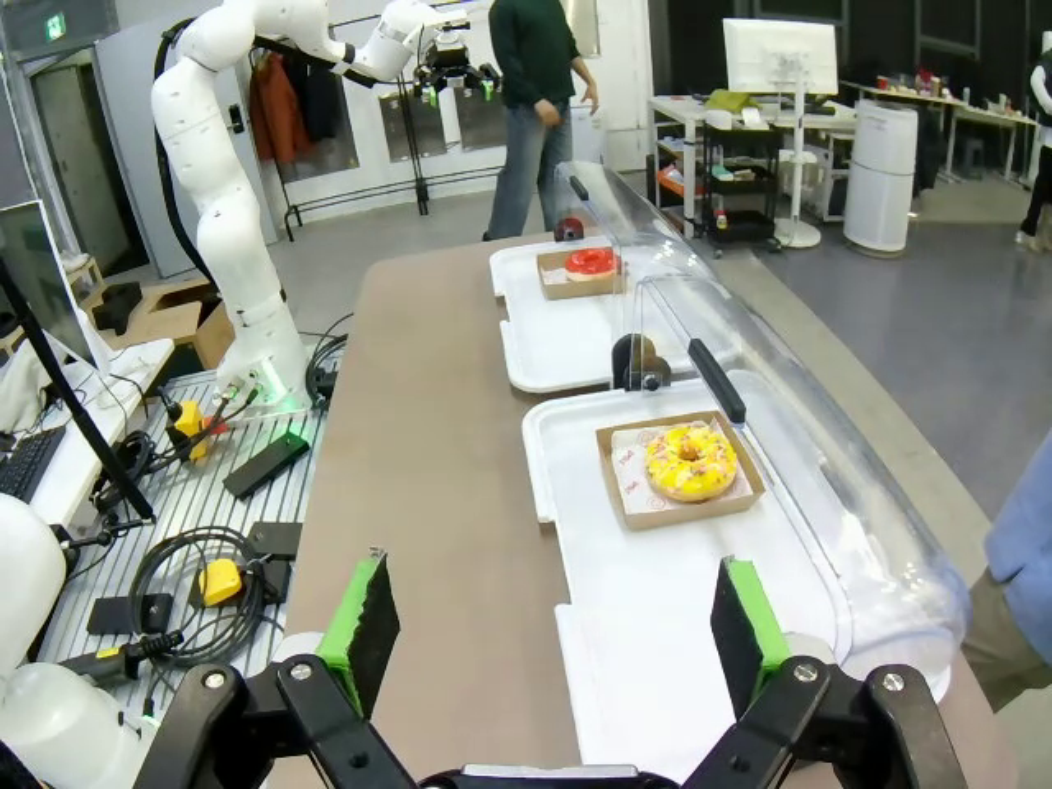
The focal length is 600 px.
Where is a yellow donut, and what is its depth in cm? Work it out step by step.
Location: (692, 464)
Endpoints: (646, 463), (737, 463)
Span in pixels = 737 - 646 = 91 px
Physical span ≈ 9.2 cm
Distance from the camera = focal length * physical span / span in pixels = 600 * 9.2 / 91 = 60.7 cm
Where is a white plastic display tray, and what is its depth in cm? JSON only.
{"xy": [556, 341], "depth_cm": 83.8}
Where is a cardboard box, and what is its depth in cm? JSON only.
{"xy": [714, 508], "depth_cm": 54.8}
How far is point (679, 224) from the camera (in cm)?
324.6
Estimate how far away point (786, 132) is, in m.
2.867
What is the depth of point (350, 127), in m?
3.616
